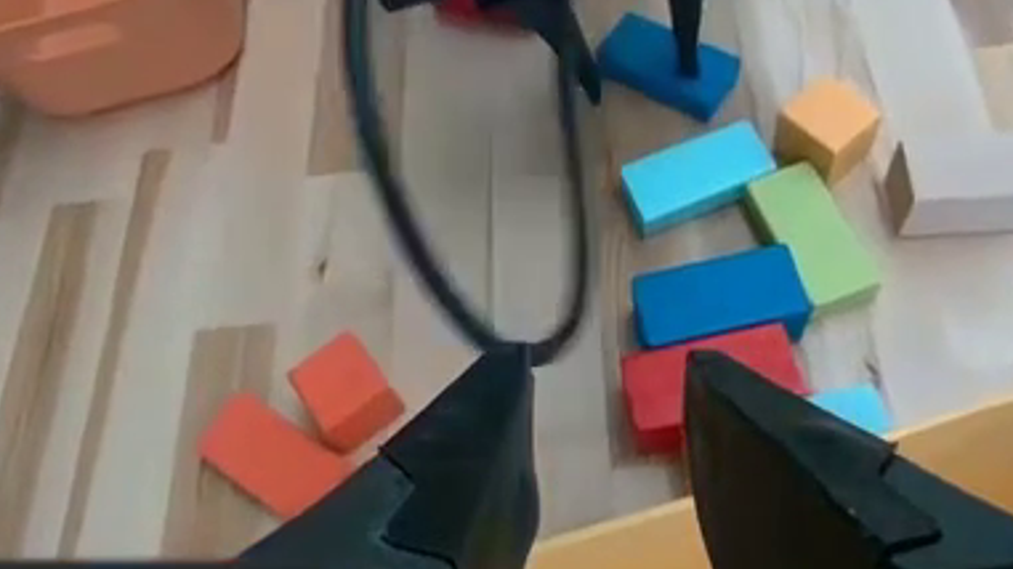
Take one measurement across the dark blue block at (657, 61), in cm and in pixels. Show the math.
Actual size ≈ 6.2 cm
Endpoints: (605, 39), (729, 93)
Apparent size = √((729 − 605)² + (93 − 39)²) = 135 px
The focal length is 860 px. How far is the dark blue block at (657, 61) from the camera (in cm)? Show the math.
Distance from the camera = focal length × actual size / apparent size = 860 × 6.2 / 135 = 39.5 cm
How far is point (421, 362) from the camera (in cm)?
35.1
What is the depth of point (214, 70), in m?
0.438
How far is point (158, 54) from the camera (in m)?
0.411
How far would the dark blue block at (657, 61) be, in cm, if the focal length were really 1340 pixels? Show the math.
Distance from the camera = focal length × actual size / apparent size = 1340 × 6.2 / 135 = 61.5 cm
